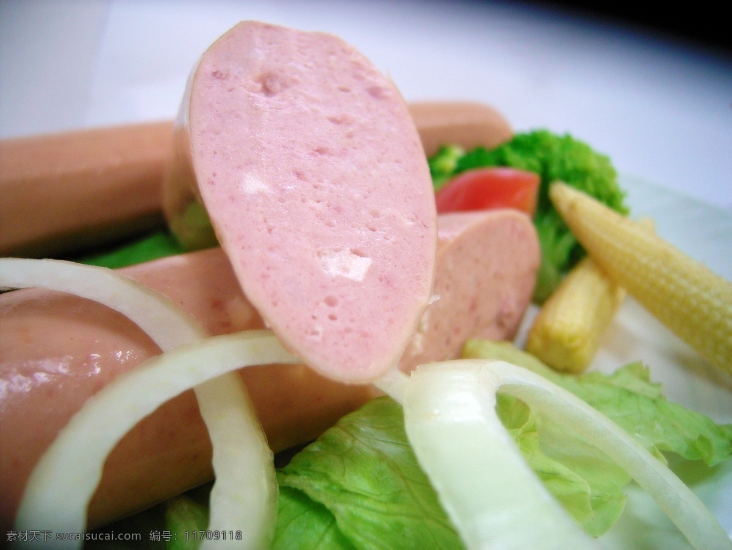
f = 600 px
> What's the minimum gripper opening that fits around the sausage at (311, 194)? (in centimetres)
3.1 cm
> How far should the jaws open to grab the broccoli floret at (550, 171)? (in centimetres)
3.5 cm
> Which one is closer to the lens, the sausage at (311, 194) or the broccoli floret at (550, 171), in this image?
the sausage
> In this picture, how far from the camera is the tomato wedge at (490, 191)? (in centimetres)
11.9 cm
